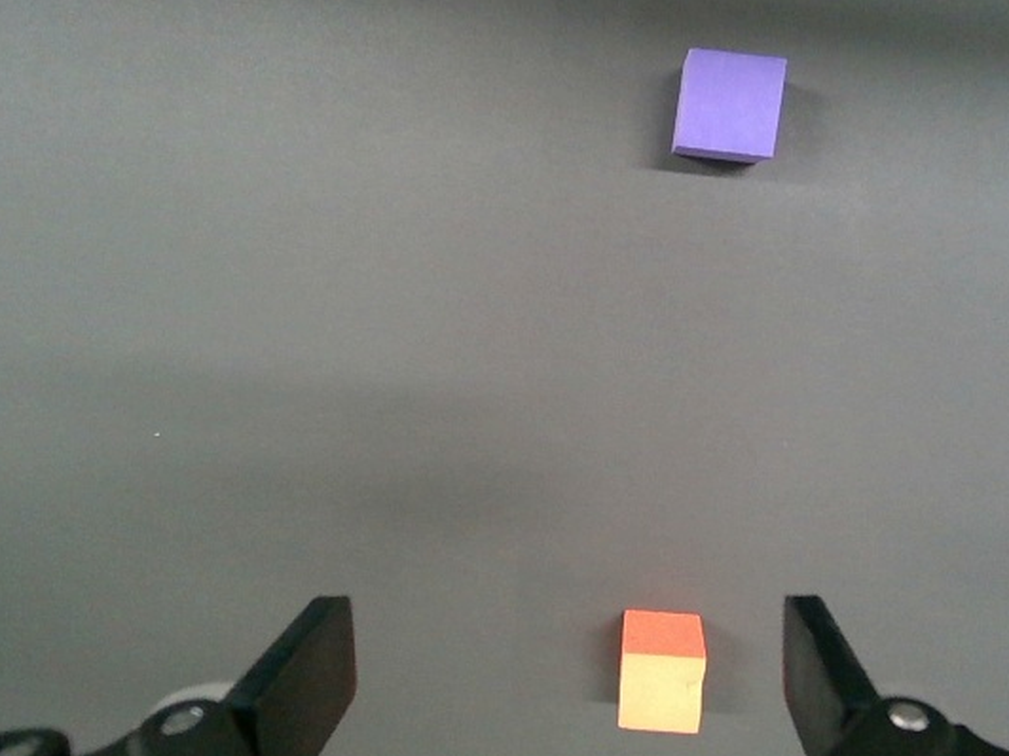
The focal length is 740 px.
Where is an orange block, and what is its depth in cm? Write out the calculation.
Location: (662, 671)
Opposite edges: (659, 729), (665, 612)
Size in the image = √((665 − 659)² + (729 − 612)²) = 117 px
Actual size ≈ 8.4 cm
Depth = focal length × actual size / size in the image = 740 × 8.4 / 117 = 53.1 cm
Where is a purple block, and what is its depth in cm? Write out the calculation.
Location: (731, 103)
Opposite edges: (722, 158), (736, 53)
Size in the image = √((736 − 722)² + (158 − 53)²) = 106 px
Actual size ≈ 6.4 cm
Depth = focal length × actual size / size in the image = 740 × 6.4 / 106 = 44.7 cm
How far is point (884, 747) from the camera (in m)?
0.098
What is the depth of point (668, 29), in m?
0.509
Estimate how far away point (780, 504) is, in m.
0.568
